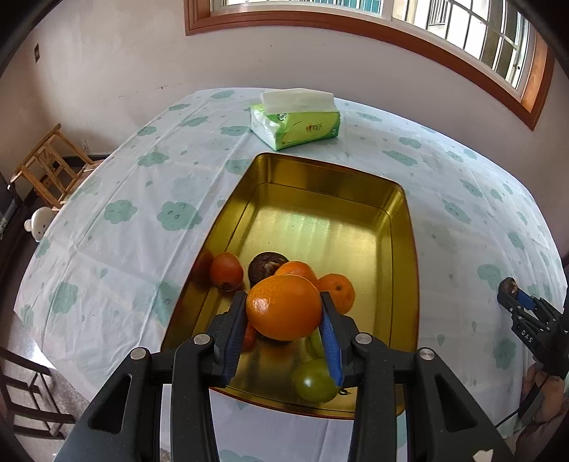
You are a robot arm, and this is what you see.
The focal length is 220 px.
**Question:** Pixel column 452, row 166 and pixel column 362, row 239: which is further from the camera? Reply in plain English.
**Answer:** The farther one is pixel column 452, row 166.

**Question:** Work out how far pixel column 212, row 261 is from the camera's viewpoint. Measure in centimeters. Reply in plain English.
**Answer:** Estimated at 18.6 centimetres.

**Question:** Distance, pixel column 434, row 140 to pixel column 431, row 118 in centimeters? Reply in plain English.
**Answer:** My estimate is 32.1 centimetres.

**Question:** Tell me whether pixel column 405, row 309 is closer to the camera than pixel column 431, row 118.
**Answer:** yes

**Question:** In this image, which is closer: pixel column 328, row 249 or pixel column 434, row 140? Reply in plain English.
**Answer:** Should be pixel column 328, row 249.

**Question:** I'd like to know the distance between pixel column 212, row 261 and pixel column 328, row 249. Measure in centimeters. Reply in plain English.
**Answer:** It comes to 11.8 centimetres.

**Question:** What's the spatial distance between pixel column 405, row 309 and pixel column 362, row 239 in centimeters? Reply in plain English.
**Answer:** 9.8 centimetres or so.

